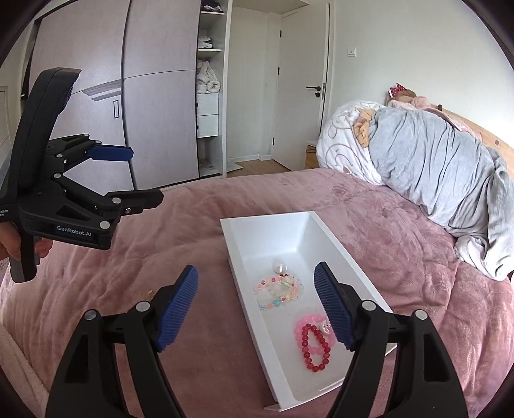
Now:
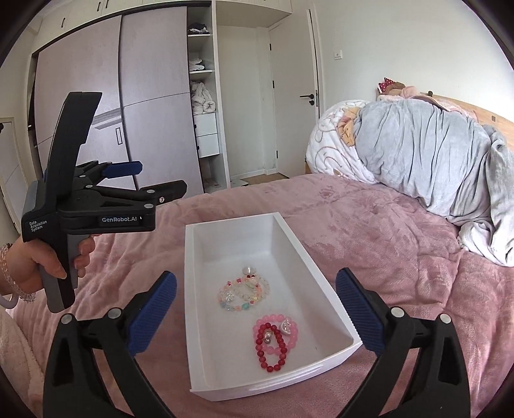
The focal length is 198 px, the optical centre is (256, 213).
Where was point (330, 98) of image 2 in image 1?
[338, 93]
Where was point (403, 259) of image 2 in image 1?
[412, 264]
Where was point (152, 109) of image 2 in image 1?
[154, 84]
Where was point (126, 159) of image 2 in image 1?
[121, 135]
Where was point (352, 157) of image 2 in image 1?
[365, 157]
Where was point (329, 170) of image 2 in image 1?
[339, 167]
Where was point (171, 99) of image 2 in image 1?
[175, 75]
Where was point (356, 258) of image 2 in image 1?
[374, 260]
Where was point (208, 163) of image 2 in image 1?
[203, 144]
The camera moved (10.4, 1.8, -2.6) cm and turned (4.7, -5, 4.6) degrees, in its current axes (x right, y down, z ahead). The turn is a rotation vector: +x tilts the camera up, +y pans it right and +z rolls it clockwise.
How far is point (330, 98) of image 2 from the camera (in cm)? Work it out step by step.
Same point in image 1: (338, 93)
Lens distortion: too large to triangulate
Estimated depth ~ 148.6 cm
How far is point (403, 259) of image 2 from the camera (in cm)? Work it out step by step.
Same point in image 1: (412, 264)
Lens distortion: too large to triangulate
Estimated depth ~ 37.0 cm
